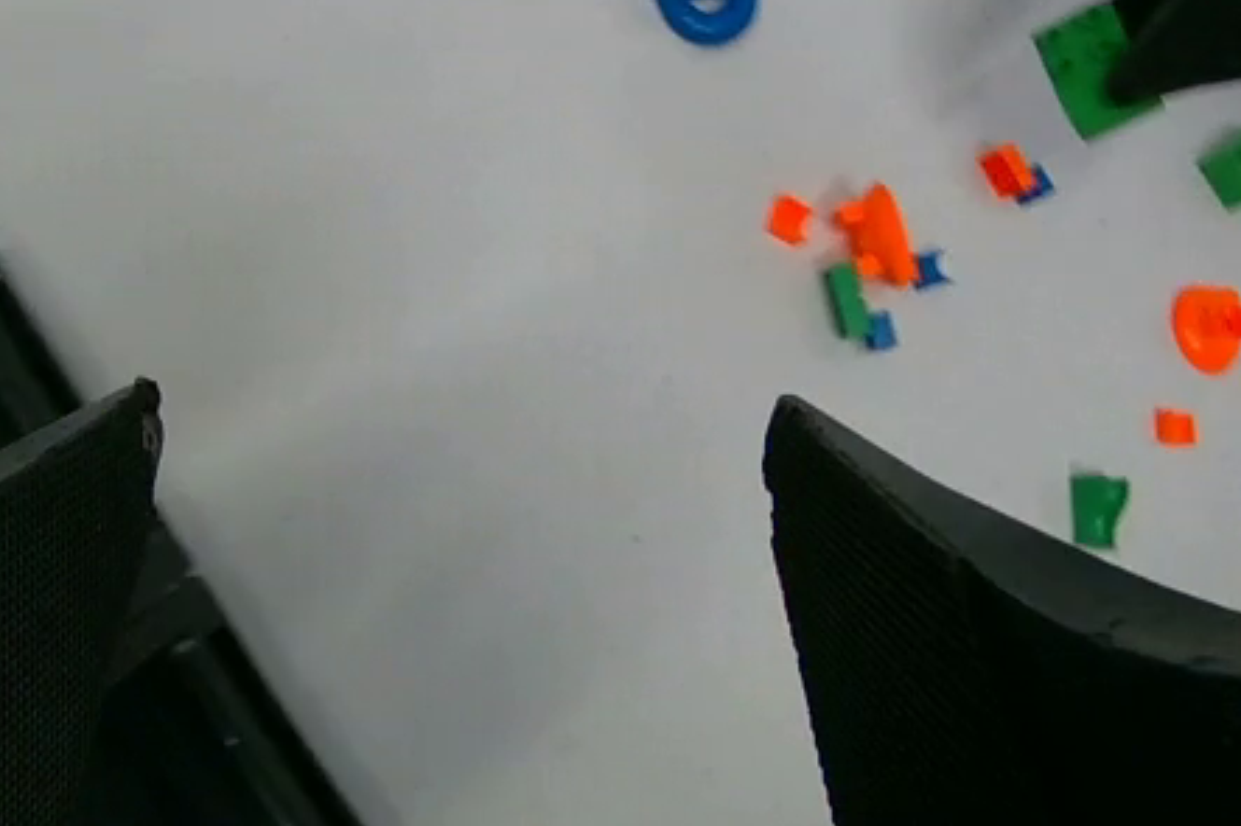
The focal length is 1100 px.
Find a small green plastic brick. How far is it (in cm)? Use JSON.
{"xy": [1079, 49], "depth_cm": 44.3}
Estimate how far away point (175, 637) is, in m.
0.30
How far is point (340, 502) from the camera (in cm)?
37.3
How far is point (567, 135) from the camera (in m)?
0.45
